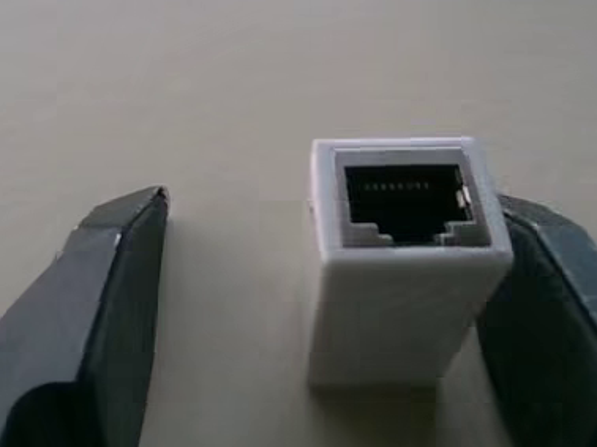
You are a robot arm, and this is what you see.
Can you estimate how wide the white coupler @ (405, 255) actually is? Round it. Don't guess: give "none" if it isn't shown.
Roughly 2 cm

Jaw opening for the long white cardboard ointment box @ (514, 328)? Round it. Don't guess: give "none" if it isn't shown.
none

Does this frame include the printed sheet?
No

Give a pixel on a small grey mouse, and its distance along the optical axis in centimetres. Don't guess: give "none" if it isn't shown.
none

